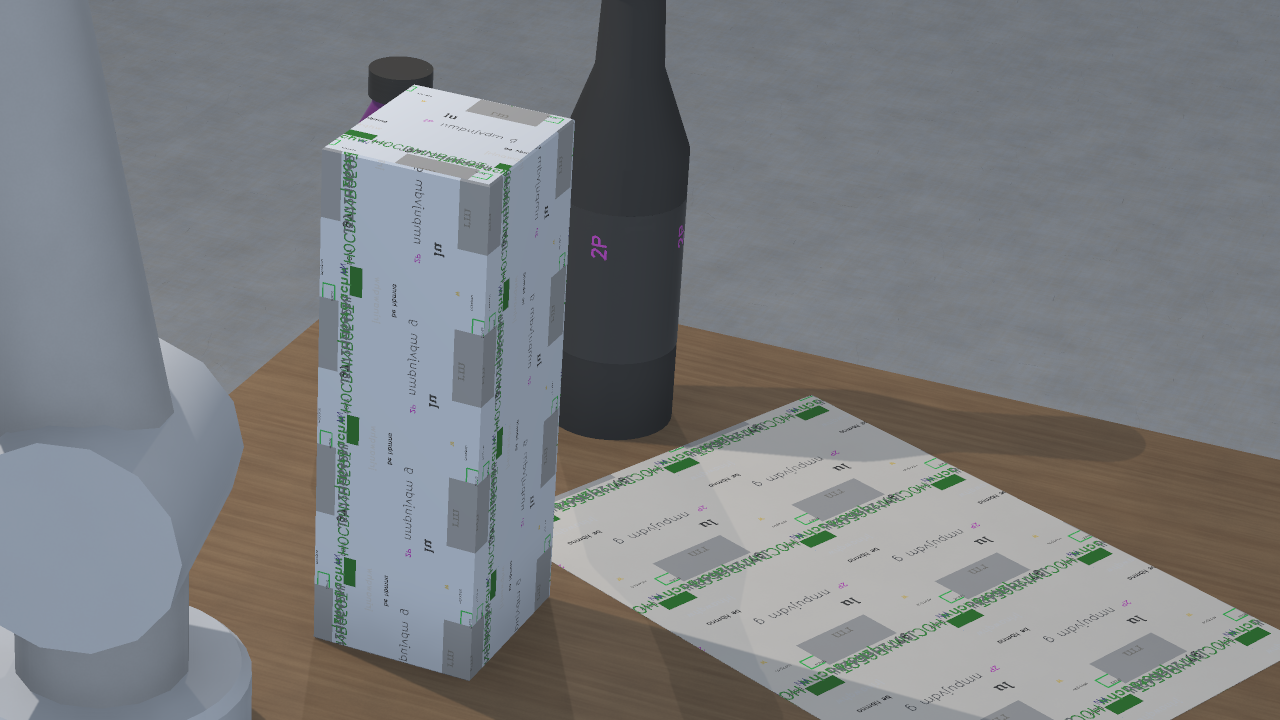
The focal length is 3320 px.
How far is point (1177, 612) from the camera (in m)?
1.447
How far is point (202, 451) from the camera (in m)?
1.251
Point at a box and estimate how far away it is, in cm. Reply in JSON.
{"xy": [439, 376], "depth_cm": 130.9}
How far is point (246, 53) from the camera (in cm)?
365.0
